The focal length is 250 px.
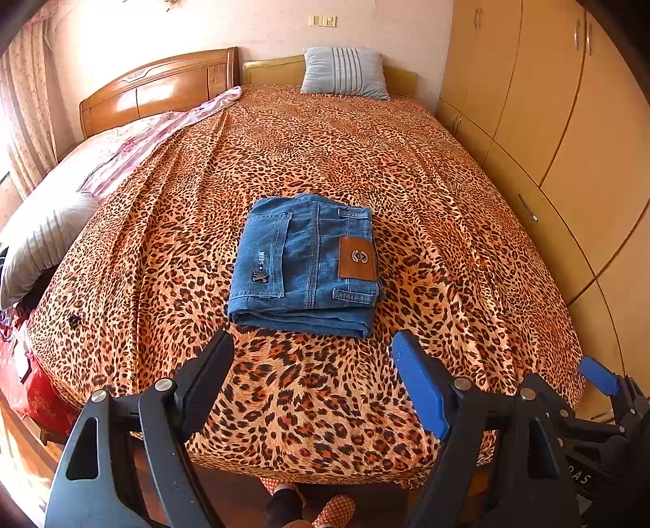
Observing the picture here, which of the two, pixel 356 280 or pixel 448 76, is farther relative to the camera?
pixel 448 76

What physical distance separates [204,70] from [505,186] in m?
1.983

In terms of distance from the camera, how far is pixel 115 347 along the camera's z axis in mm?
283

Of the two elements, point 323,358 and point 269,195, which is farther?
point 269,195

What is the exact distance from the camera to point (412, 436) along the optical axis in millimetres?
237

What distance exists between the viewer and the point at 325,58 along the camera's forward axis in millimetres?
1117

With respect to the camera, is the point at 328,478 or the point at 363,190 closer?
the point at 328,478

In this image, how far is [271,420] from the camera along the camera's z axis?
25.3cm

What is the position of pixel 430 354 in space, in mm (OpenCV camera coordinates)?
(160, 119, 302)

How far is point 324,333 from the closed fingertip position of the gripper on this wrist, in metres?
0.192

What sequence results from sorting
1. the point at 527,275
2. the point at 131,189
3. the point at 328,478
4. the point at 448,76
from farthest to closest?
the point at 448,76
the point at 131,189
the point at 527,275
the point at 328,478

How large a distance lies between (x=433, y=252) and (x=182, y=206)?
1.697 ft

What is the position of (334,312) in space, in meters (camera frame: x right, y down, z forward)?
(0.027, 0.057, 0.316)

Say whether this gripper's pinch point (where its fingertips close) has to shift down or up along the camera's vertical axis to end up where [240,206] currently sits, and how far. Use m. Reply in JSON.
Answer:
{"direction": "up", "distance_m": 0.159}

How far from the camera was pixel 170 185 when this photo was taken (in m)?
0.538

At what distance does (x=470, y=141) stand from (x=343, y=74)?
0.809 meters

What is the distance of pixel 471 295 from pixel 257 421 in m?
0.375

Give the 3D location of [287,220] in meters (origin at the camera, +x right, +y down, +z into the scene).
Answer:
(-0.040, -0.071, 0.378)

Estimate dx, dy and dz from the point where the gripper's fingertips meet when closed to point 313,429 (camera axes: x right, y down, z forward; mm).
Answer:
(0, 154, 117)

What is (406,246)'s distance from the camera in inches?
16.80

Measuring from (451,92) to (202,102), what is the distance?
1.763 meters

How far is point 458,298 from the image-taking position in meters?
0.347

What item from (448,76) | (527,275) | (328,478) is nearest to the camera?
(328,478)

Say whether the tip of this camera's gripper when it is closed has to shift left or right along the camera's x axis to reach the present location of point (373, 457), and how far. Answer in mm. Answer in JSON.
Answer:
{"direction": "right", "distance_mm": 70}

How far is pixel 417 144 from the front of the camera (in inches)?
28.91

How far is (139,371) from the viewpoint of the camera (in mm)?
263

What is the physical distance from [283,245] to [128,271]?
0.298 m
